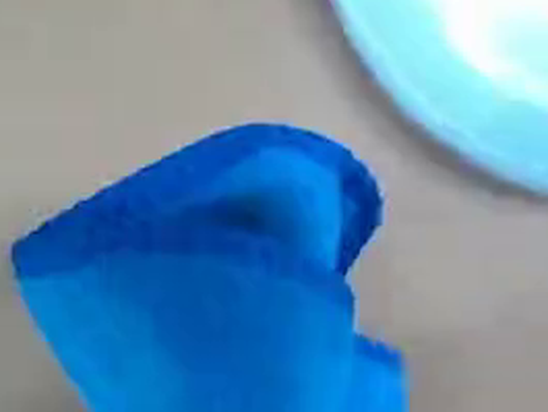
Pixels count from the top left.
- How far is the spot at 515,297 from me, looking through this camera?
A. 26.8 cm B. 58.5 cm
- A
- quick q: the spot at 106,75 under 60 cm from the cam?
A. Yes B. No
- A
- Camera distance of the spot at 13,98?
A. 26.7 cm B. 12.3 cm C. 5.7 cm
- A
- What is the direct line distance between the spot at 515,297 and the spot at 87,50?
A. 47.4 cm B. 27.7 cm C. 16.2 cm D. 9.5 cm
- C
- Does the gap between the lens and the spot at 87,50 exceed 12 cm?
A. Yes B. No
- A
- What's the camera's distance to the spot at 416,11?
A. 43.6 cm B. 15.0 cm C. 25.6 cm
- C
